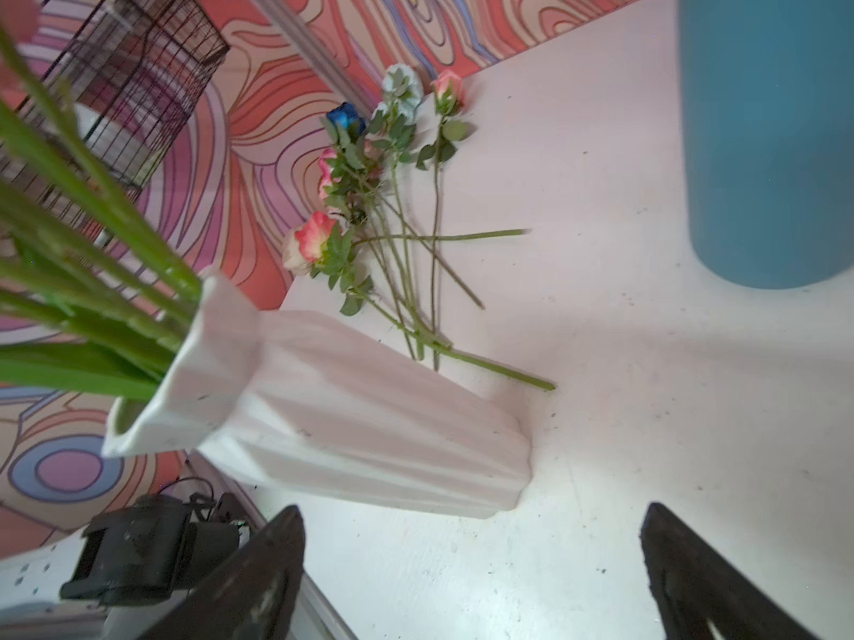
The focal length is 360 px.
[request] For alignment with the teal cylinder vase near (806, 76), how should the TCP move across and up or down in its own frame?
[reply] The alignment correction needed for the teal cylinder vase near (806, 76) in the gripper frame is 12.3 centimetres to the right and 10.4 centimetres up.
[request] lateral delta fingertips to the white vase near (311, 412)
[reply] 6.7 centimetres to the left or so.
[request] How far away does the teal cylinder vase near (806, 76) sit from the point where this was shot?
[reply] The camera is 13.2 centimetres from the teal cylinder vase near (806, 76).
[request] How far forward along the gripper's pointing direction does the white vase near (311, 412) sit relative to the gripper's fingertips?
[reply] 5.5 centimetres in the pointing direction.
